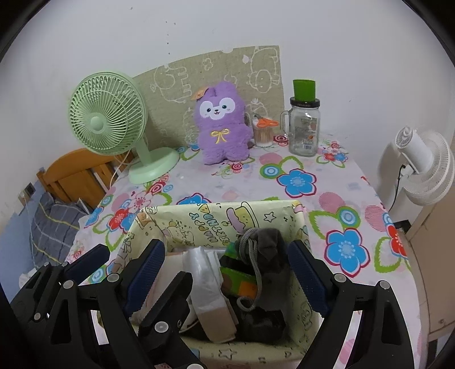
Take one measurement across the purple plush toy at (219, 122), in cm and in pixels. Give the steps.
Actual size ≈ 12.5 cm
Endpoints: (195, 126), (245, 119)
Size in pixels = √((245 − 195)² + (126 − 119)²) = 50 px
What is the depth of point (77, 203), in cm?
74.7
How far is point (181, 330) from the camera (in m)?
0.121
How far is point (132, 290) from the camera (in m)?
0.064
